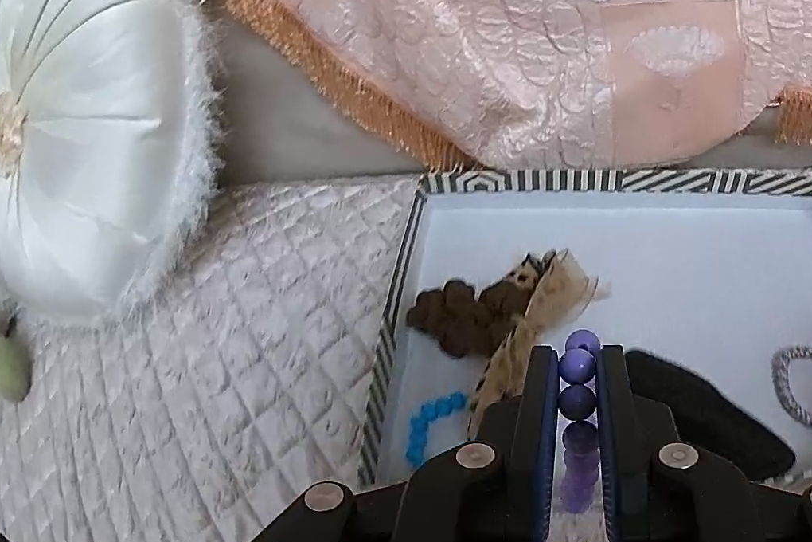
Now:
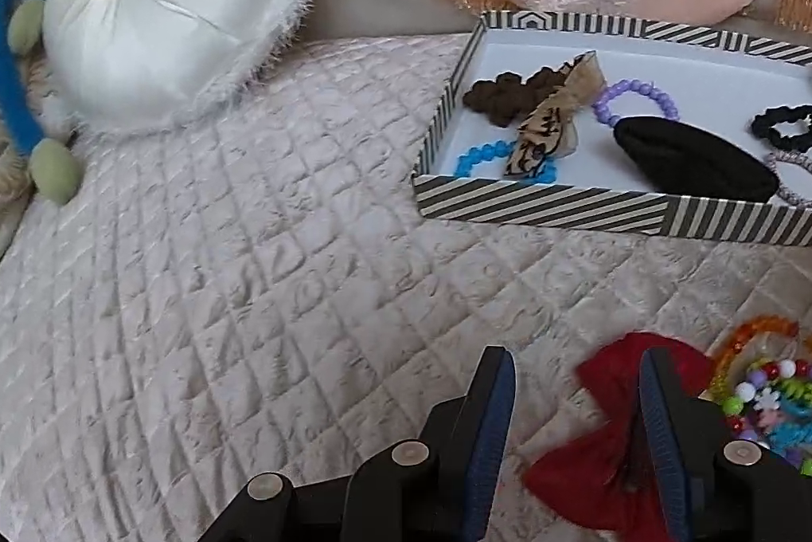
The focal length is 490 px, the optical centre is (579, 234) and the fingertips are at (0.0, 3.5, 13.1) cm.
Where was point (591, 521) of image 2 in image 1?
out of view
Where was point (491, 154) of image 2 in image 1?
[447, 408]
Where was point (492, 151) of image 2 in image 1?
[448, 404]
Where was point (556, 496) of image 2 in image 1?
out of view
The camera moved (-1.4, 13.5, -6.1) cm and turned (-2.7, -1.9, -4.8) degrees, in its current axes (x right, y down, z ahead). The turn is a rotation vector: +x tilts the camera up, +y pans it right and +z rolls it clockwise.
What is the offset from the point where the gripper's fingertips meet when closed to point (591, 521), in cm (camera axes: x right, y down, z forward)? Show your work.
Match in image 1: out of view, so can't triangulate
Estimated depth ≈ 17.2 cm
Right of the camera ≈ 0.5 cm
Down from the camera ≈ 11.5 cm
From the fingertips = (right, down, depth) − fingertips = (0.5, 11.5, 17.2) − (0.0, 3.5, 13.1) = (0.5, 8.0, 4.1) cm
Would closing now pinch that exact spot? no
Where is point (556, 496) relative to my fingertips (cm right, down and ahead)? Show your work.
Match in image 1: out of view, so can't triangulate
Estimated depth ≈ 17.9 cm
Right of the camera ≈ -0.9 cm
Down from the camera ≈ 10.7 cm
From the fingertips = (right, down, depth) − fingertips = (-0.9, 10.7, 17.9) − (0.0, 3.5, 13.1) = (-0.9, 7.2, 4.8) cm
Would closing now pinch that exact spot? no
